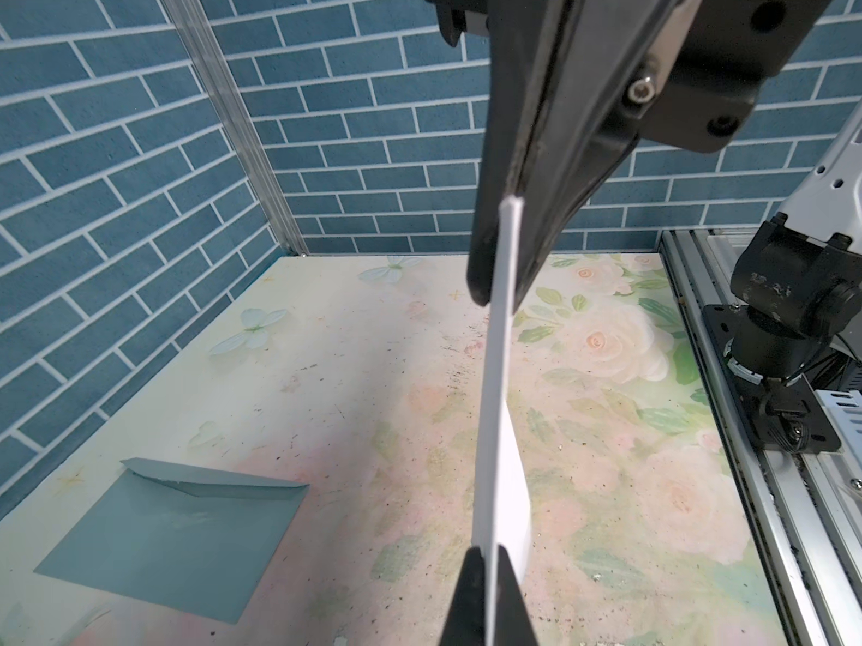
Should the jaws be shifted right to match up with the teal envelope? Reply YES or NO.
NO

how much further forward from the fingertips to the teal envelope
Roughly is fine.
The forward distance from the fingertips along the gripper's axis to the teal envelope is 7 inches.

